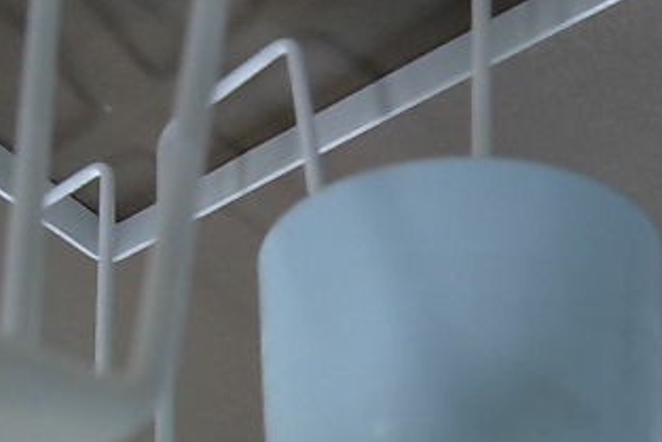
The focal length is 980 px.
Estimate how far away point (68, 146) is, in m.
0.258
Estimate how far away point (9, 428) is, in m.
0.070
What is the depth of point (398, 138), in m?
0.260
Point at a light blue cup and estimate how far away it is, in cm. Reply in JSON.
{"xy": [460, 309], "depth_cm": 13.6}
